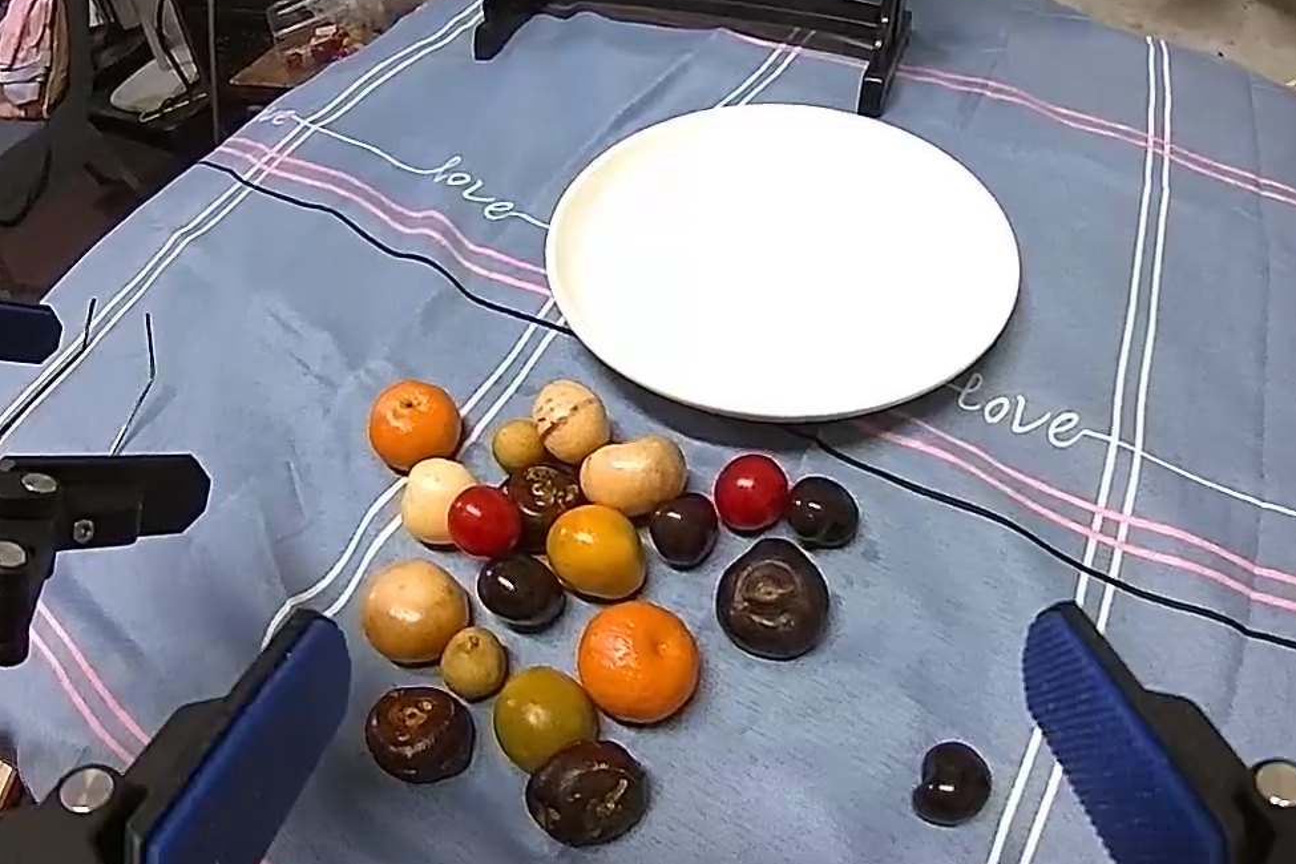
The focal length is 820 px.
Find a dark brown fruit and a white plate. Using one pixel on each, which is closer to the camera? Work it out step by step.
Dark brown fruit: pixel (422, 739), depth ≈ 27.6 cm
White plate: pixel (791, 265), depth ≈ 45.7 cm
Compare the depths: 27.6 < 45.7
Closer to the camera: dark brown fruit
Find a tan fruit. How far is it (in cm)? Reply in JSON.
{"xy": [569, 415], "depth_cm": 36.2}
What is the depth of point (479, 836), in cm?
26.6
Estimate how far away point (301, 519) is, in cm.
36.8
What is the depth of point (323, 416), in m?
0.41
